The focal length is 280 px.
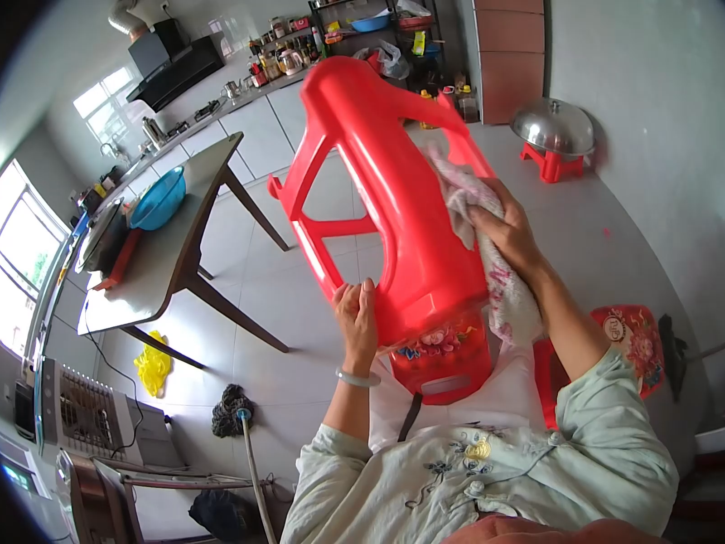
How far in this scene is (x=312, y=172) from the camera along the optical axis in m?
0.44

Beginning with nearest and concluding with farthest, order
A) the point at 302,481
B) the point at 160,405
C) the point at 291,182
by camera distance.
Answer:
the point at 302,481, the point at 291,182, the point at 160,405

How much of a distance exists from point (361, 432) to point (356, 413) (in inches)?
1.61

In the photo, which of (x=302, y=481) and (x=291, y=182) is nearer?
(x=302, y=481)

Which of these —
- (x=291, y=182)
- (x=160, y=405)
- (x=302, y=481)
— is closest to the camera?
(x=302, y=481)

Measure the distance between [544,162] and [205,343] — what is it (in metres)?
2.59

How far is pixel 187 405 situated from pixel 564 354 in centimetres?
195.7

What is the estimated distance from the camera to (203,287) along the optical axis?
85.4 cm

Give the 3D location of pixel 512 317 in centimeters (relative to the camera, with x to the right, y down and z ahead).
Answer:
(18.9, 5.8, 31.7)

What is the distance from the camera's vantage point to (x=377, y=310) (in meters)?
0.39

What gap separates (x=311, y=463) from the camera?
30.2cm

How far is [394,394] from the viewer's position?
62.9 cm

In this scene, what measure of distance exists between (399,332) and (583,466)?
29.3 centimetres

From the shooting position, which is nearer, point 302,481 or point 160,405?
point 302,481

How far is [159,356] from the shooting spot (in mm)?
1532

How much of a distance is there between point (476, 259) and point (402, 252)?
92 mm

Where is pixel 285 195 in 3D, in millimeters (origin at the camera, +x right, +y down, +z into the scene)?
(-152, -147, 518)

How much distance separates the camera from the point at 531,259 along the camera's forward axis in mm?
292

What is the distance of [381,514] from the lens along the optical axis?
0.19m

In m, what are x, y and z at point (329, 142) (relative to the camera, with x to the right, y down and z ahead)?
(-0.053, -0.196, 0.393)

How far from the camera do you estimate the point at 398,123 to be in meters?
0.36

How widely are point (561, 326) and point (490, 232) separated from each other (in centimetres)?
16.0
